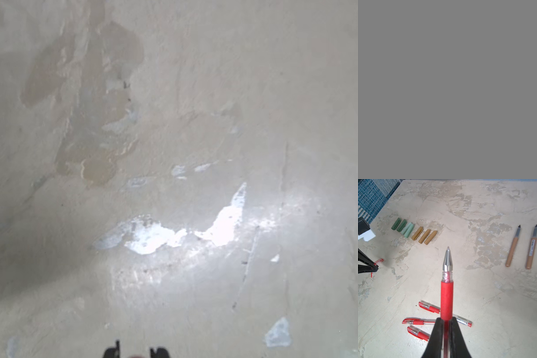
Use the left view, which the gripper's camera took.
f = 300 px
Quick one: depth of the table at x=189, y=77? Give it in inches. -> 5.0 in
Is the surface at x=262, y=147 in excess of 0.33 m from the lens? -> No
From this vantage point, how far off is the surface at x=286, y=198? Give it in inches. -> 6.0 in
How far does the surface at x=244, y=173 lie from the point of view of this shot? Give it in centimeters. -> 14.2 cm
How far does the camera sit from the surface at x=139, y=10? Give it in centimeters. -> 11.6 cm
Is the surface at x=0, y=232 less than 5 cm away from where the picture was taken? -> No
